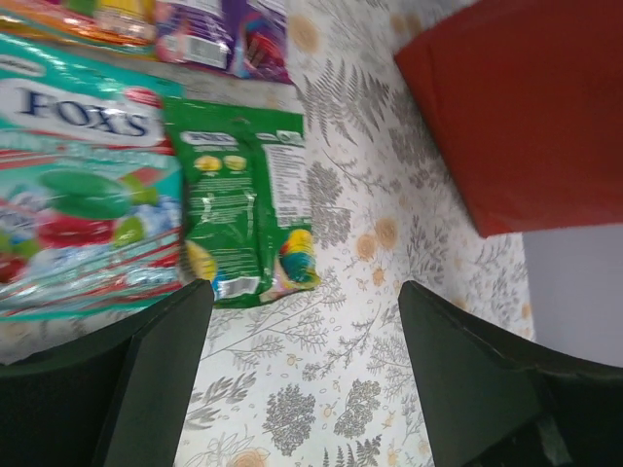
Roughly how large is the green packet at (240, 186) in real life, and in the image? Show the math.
True size: about 16.6 cm
Endpoints: (232, 106), (253, 305)
Apparent size = sqrt((253 - 232)^2 + (305 - 106)^2) = 200 px
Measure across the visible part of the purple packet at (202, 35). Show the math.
True size: about 6.3 cm
Endpoints: (158, 35), (236, 35)
Apparent size = 236 - 158 = 78 px
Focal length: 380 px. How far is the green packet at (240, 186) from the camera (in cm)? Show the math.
Depth = focal length * true size / apparent size = 380 * 16.6 / 200 = 31.5 cm
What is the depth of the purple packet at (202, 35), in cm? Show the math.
Depth = focal length * true size / apparent size = 380 * 6.3 / 78 = 30.7 cm
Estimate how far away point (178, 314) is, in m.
0.11
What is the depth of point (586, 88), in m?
0.34
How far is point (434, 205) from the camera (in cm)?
52.5
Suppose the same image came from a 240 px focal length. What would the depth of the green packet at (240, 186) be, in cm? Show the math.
Depth = focal length * true size / apparent size = 240 * 16.6 / 200 = 19.9 cm
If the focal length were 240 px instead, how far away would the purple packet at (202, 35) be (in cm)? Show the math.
Depth = focal length * true size / apparent size = 240 * 6.3 / 78 = 19.4 cm
